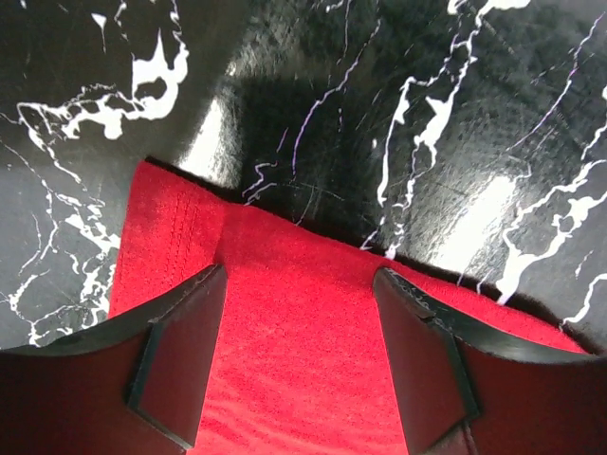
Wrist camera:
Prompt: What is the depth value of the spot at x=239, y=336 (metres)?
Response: That's 0.169 metres.

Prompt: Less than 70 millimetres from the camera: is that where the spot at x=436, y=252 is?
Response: No.

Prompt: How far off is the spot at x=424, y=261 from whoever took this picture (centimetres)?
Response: About 14.7 centimetres.

